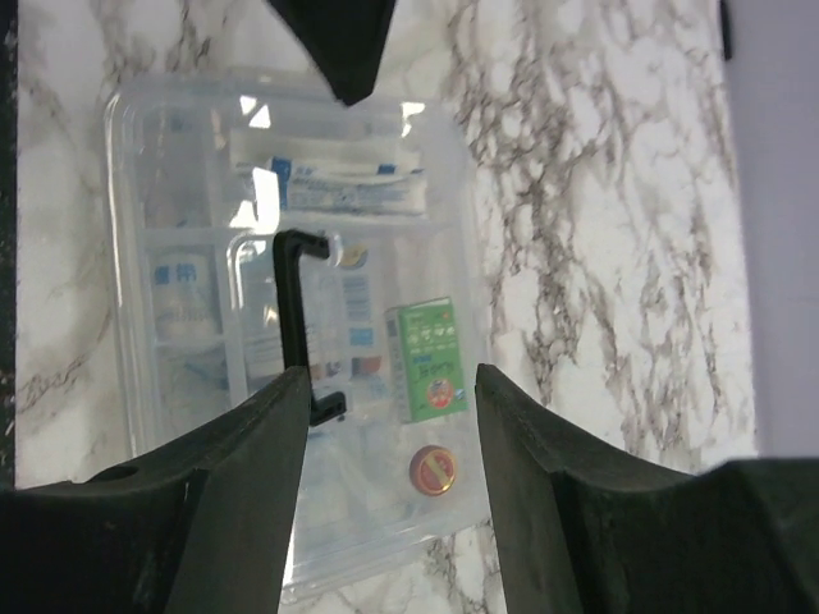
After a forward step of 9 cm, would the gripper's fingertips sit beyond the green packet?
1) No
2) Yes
2
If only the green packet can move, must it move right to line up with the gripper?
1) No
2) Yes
1
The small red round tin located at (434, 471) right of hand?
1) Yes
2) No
1
